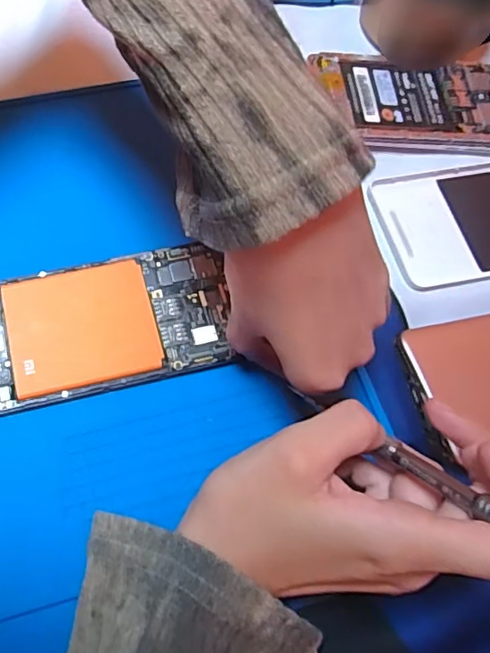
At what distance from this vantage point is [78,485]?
261 millimetres

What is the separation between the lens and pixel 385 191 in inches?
14.19

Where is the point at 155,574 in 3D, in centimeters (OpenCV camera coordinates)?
(-4.2, 10.1, 22.9)

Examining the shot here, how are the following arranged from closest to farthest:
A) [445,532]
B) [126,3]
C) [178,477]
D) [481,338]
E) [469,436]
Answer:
[126,3] → [445,532] → [469,436] → [178,477] → [481,338]

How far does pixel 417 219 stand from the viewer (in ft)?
1.19

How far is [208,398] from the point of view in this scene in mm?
292

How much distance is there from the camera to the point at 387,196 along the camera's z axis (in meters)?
0.36

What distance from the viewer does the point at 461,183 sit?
38.2 centimetres

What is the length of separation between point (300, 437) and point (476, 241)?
0.22 meters

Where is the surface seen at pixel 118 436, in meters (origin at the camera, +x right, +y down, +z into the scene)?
(-0.070, 0.056, 0.272)

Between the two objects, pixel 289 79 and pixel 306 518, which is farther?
pixel 306 518

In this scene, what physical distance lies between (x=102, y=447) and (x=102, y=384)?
0.105ft

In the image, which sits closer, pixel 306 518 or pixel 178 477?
pixel 306 518

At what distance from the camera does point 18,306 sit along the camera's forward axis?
26.3 centimetres

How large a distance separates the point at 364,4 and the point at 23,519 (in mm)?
431

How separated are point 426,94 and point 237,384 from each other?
24.6cm

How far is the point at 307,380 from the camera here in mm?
230

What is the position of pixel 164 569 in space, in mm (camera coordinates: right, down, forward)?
(-38, 98, 227)

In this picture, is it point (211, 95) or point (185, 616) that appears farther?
point (185, 616)

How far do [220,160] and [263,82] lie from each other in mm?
28

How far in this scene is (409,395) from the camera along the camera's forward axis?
325 mm

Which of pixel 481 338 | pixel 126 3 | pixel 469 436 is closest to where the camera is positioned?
pixel 126 3

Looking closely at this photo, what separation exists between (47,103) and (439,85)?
274 mm
